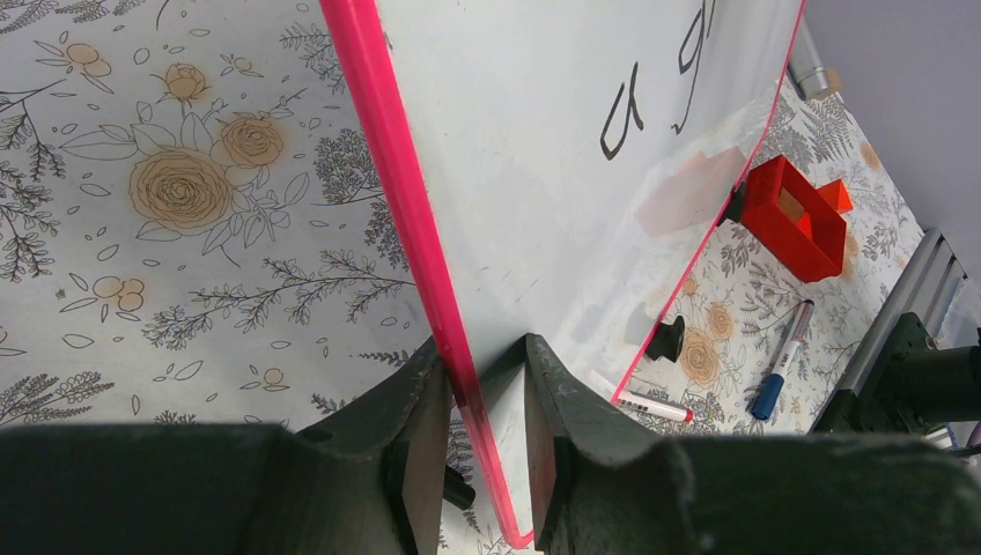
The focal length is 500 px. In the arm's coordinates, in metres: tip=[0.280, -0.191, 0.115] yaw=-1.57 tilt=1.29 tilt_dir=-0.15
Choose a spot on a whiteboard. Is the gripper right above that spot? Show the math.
Whiteboard: at (587, 106)
Where the gripper would land: (485, 345)
Error right in the image ≈ 0.003 m
Error up in the image ≈ 0.052 m
Image right, in the arm's axes = (cos(yaw), sin(yaw)) = (cos(-1.57), sin(-1.57)) = (0.001, -1.000)
Image up, in the arm's axes = (-sin(yaw), cos(yaw)) = (1.000, 0.001)
Move = error right · image right + error up · image up = 0.003 · (0.001, -1.000) + 0.052 · (1.000, 0.001) = (0.052, -0.003) m
New position = tip + move = (0.280, -0.191) + (0.052, -0.003) = (0.332, -0.194) m
Distance to move = √(0.052² + (-0.003)²) = 0.052 m
Lined up (within 0.02 m)? 0.052 ≥ 0.02, so no
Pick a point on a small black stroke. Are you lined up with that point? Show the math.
Small black stroke: at (632, 103)
Where the gripper would land: (485, 345)
Error right in the image ≈ 0.028 m
Error up in the image ≈ 0.070 m
Image right, in the arm's axes = (cos(yaw), sin(yaw)) = (cos(-1.57), sin(-1.57)) = (0.001, -1.000)
Image up, in the arm's axes = (-sin(yaw), cos(yaw)) = (1.000, 0.001)
Move = error right · image right + error up · image up = 0.028 · (0.001, -1.000) + 0.070 · (1.000, 0.001) = (0.070, -0.028) m
New position = tip + move = (0.280, -0.191) + (0.070, -0.028) = (0.350, -0.219) m
Distance to move = √(0.070² + (-0.028)²) = 0.075 m
Lined up (within 0.02 m)? 0.075 ≥ 0.02, so no
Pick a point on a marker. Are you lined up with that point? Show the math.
Marker: at (761, 411)
Where the gripper would land: (485, 345)
Error right in the image ≈ 0.279 m
Error up in the image ≈ 0.009 m (measured parallel to the ground, though from here the point appears below the landing spot)
Image right, in the arm's axes = (cos(yaw), sin(yaw)) = (cos(-1.57), sin(-1.57)) = (0.001, -1.000)
Image up, in the arm's axes = (-sin(yaw), cos(yaw)) = (1.000, 0.001)
Move = error right · image right + error up · image up = 0.279 · (0.001, -1.000) + 0.009 · (1.000, 0.001) = (0.009, -0.279) m
New position = tip + move = (0.280, -0.191) + (0.009, -0.279) = (0.289, -0.470) m
Distance to move = √(0.009² + (-0.279)²) = 0.279 m
Lined up (within 0.02 m)? 0.279 ≥ 0.02, so no
